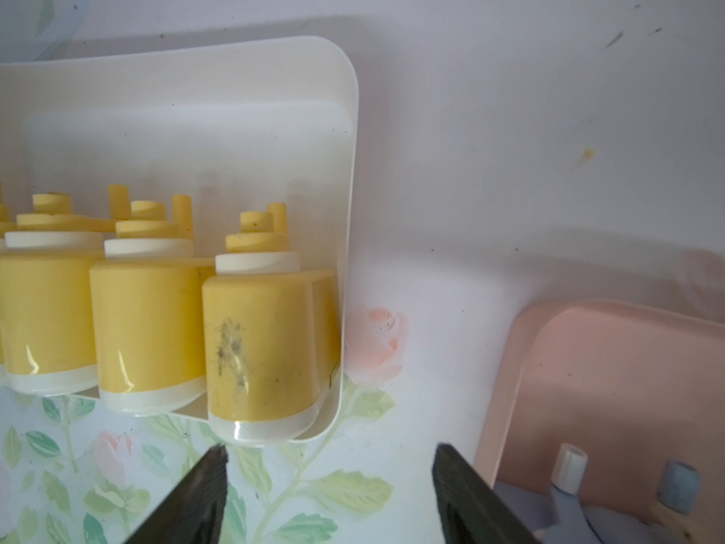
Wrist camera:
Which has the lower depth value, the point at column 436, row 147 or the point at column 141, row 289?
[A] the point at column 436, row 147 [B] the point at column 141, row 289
B
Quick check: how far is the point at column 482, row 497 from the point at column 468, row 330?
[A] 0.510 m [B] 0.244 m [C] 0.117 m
C
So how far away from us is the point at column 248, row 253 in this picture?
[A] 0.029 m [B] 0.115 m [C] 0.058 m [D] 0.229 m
B
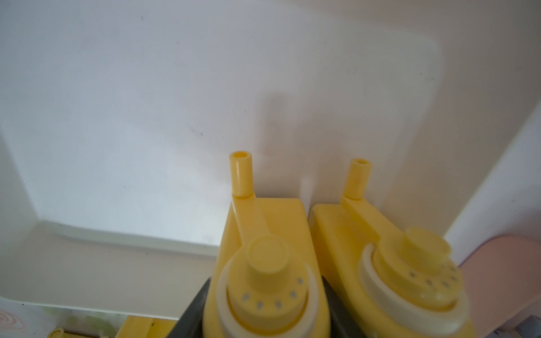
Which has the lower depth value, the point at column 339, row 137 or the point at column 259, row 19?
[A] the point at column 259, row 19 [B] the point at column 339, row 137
A
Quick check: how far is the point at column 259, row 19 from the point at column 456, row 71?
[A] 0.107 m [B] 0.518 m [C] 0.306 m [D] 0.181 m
A
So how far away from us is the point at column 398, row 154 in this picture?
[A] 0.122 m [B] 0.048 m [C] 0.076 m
A
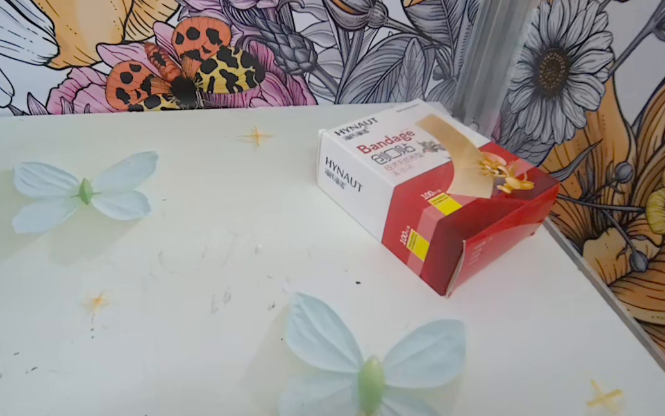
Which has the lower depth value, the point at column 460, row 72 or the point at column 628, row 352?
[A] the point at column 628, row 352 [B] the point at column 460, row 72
A
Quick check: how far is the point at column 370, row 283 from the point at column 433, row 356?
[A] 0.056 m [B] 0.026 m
A
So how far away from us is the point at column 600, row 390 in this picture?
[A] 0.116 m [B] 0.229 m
B
